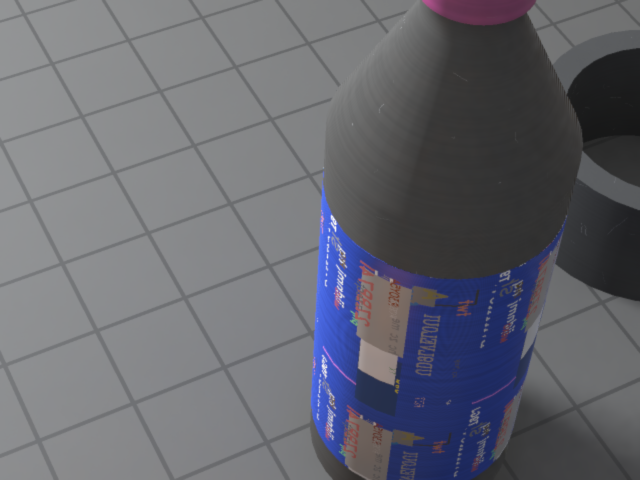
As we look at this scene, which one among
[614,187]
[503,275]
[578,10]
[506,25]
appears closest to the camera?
[506,25]

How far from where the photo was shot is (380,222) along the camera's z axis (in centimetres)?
36.5

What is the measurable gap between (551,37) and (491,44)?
290 millimetres

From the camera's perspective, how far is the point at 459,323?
15.26 inches

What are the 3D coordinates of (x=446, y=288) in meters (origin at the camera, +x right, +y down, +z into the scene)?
(0.033, 0.013, 0.375)

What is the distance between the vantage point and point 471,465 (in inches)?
17.79

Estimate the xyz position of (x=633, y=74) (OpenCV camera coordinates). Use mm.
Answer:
(122, -64, 556)

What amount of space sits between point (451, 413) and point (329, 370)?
0.130ft

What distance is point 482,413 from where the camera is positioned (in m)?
0.429

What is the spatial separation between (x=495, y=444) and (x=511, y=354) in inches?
2.05

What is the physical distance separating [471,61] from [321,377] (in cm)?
14.0

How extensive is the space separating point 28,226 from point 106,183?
0.036 m

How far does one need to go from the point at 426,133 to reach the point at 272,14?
287 mm

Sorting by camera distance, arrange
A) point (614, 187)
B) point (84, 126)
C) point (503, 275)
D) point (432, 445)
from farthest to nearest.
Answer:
point (84, 126) → point (614, 187) → point (432, 445) → point (503, 275)

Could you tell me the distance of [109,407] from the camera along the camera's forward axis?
1.608 ft

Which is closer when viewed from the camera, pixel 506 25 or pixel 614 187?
pixel 506 25

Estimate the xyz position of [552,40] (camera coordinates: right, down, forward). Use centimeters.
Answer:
(10.1, -8.6, 61.8)

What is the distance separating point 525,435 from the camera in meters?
0.488

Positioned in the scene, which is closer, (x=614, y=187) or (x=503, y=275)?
(x=503, y=275)

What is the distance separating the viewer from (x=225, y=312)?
51.8 centimetres

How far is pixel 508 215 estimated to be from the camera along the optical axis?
35.8 cm

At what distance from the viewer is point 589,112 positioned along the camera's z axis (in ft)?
1.853

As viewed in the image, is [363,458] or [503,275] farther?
[363,458]
